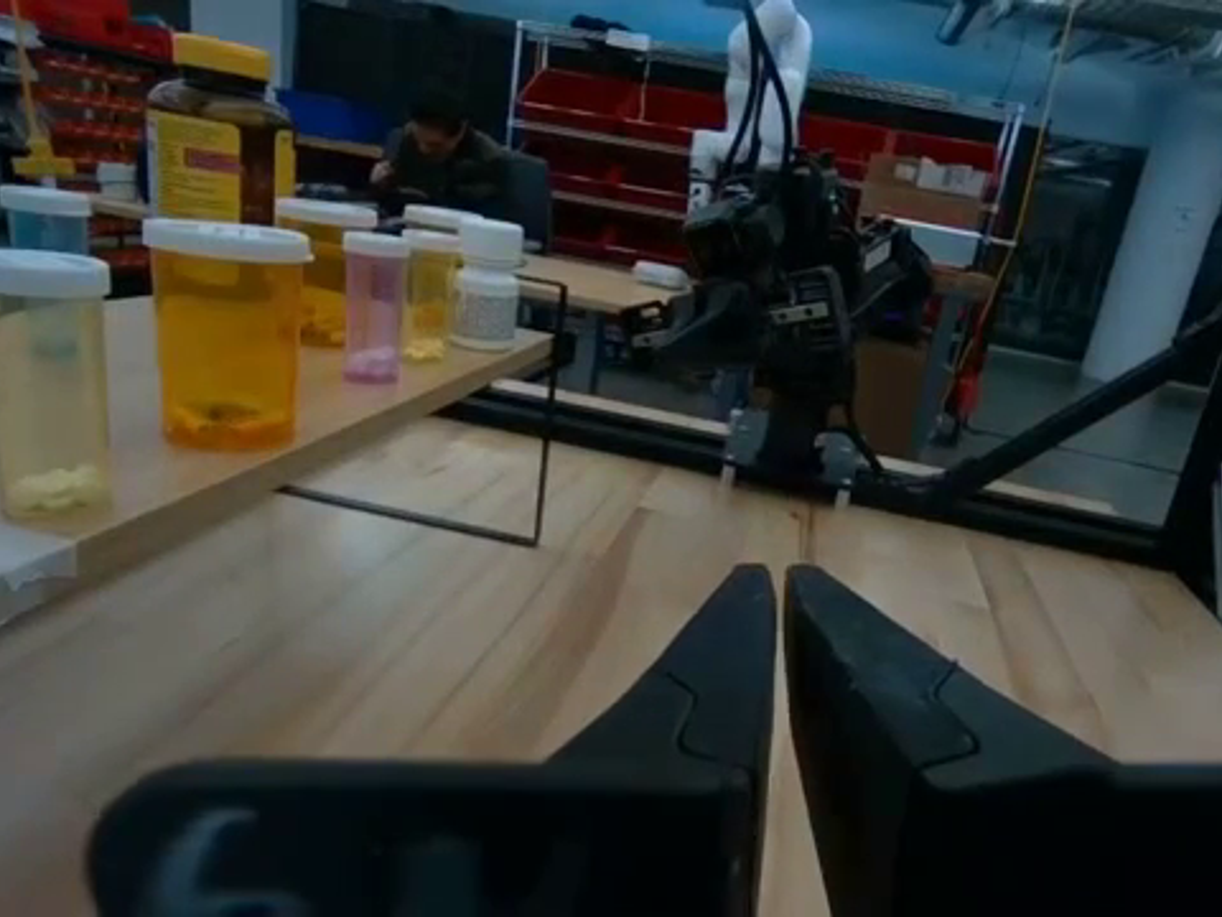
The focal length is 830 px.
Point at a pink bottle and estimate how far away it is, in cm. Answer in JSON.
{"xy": [378, 253], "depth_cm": 34.7}
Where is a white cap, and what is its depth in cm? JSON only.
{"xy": [189, 238], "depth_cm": 24.8}
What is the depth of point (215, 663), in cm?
39.4
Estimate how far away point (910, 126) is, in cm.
494.2
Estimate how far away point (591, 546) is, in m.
0.594
